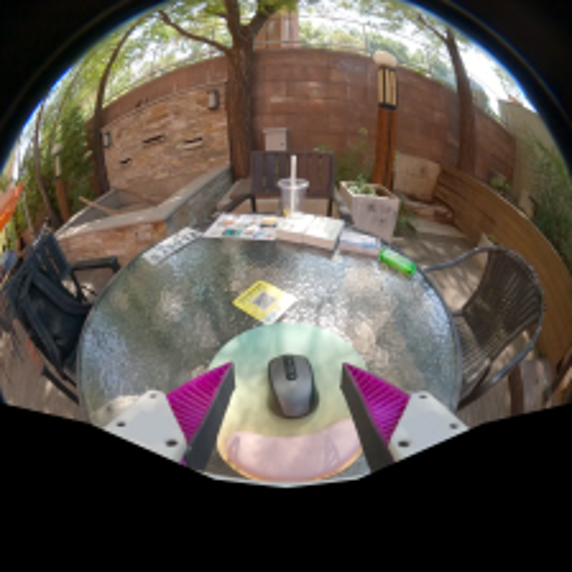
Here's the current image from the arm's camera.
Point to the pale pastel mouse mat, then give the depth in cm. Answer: [287, 435], 22 centimeters
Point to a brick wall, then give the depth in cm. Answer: [180, 116], 230 centimeters
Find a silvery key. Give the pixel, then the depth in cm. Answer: I don't see the silvery key anywhere in the frame.
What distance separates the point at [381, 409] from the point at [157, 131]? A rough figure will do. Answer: 402 centimeters
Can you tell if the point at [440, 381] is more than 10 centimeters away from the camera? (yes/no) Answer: yes
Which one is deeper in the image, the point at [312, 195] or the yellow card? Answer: the point at [312, 195]
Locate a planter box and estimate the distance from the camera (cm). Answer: [371, 205], 161 centimeters
